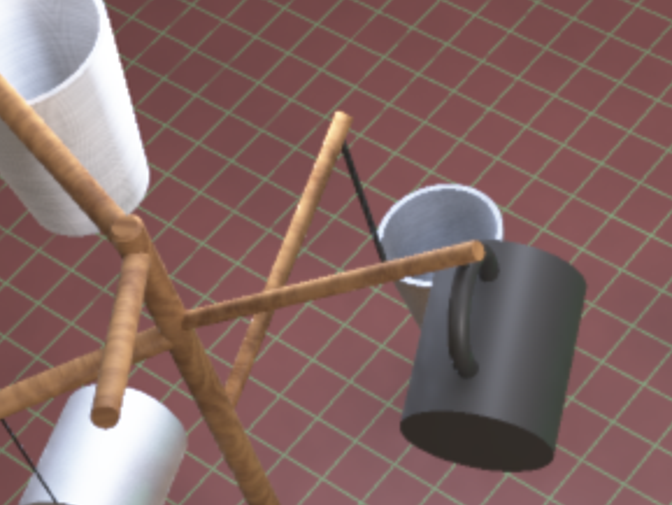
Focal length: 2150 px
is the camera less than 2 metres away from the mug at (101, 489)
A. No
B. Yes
B

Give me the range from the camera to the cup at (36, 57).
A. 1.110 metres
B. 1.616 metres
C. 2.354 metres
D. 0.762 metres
A

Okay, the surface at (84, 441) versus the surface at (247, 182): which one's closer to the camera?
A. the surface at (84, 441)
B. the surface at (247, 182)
A

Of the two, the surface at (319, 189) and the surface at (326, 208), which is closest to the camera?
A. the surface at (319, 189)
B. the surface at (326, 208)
A

